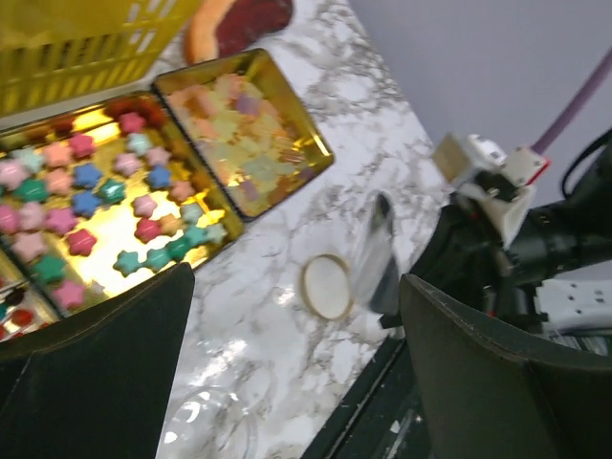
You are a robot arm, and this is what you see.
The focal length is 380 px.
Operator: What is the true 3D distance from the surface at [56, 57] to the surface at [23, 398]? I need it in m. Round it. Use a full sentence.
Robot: A string stretched from the surface at [56, 57] to the surface at [23, 398] would measure 0.31 meters.
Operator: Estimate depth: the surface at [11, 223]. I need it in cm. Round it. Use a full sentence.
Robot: The surface at [11, 223] lies at roughly 29 centimeters from the camera.
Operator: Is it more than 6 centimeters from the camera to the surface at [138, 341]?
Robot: Yes
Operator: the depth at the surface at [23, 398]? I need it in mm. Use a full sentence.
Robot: The surface at [23, 398] has a depth from the camera of 63 millimeters.
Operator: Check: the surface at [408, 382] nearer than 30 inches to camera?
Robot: Yes
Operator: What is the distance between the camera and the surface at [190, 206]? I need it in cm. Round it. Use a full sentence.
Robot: The camera sees the surface at [190, 206] at a depth of 39 centimeters.
